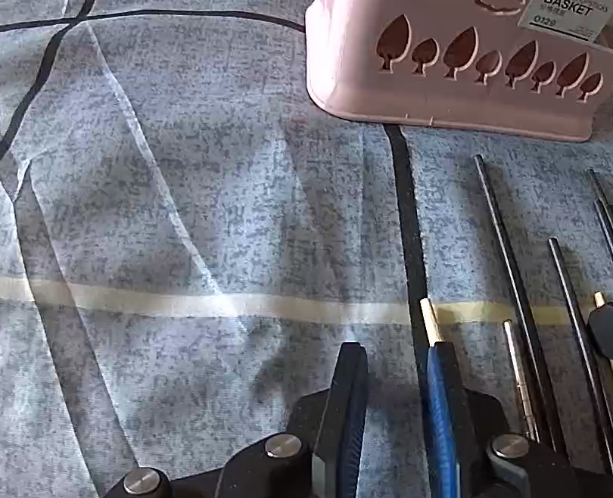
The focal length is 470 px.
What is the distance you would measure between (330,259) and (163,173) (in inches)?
2.62

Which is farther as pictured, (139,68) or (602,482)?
(139,68)

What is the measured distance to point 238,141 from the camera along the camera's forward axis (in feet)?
0.55

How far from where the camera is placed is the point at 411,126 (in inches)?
7.31

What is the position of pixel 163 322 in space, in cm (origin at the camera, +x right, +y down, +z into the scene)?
(-4.2, 2.1, 13.2)

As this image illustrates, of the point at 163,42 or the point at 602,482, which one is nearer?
the point at 602,482

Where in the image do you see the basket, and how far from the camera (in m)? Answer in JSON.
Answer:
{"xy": [483, 10], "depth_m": 0.146}

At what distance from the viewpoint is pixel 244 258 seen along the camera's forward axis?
5.70 inches

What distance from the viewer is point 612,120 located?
8.29 inches

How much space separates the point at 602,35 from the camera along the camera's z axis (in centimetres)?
14.8

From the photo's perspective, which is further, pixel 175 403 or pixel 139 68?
pixel 139 68

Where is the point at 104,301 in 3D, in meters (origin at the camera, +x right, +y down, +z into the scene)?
(-0.063, 0.016, 0.133)

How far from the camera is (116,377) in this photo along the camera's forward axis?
121 millimetres

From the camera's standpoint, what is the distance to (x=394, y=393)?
0.13m

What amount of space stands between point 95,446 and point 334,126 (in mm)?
142

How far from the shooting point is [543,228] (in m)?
0.16

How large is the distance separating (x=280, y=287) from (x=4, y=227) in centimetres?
10.3

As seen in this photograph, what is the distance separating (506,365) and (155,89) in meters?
0.17
